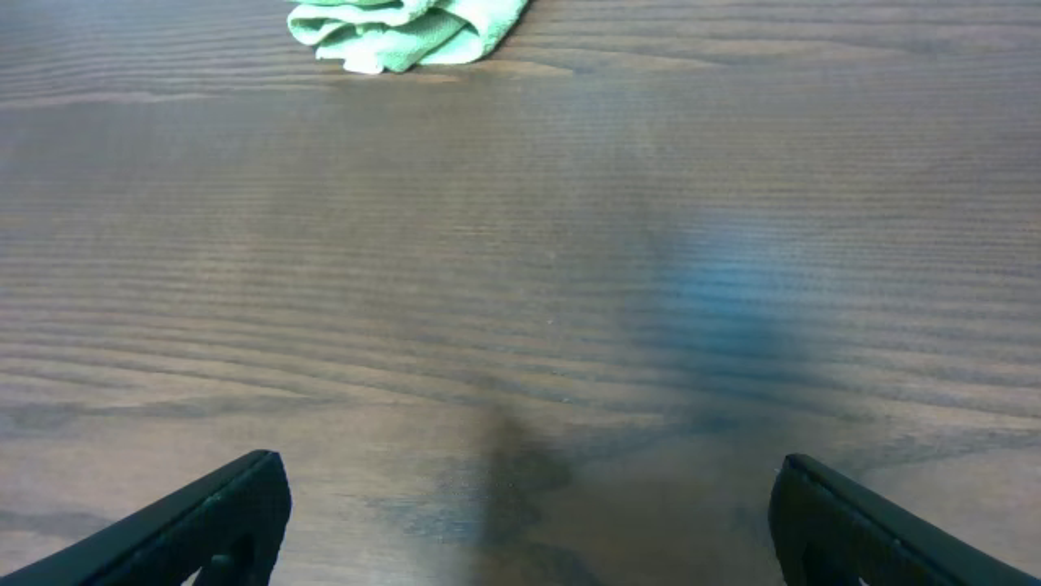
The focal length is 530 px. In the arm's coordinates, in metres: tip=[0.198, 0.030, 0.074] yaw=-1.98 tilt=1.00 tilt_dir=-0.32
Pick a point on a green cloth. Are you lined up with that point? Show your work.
Green cloth: pixel (392, 34)
Going straight down, the gripper lands at: (556, 536)
Offset right in the image ≈ -0.080 m
Offset up in the image ≈ 0.245 m
Image right, in the arm's axes = (cos(yaw), sin(yaw)) = (cos(-1.98), sin(-1.98)) = (-0.398, -0.917)
Image up, in the arm's axes = (-sin(yaw), cos(yaw)) = (0.917, -0.398)
Move = offset right · image right + offset up · image up = -0.080 · (-0.398, -0.917) + 0.245 · (0.917, -0.398) = (0.257, -0.024) m
New position = tip + move = (0.198, 0.030) + (0.257, -0.024) = (0.455, 0.006) m
Length of the move = √(0.257² + (-0.024)²) = 0.258 m
Lined up (within 0.02 m)? 0.258 ≥ 0.02, so no
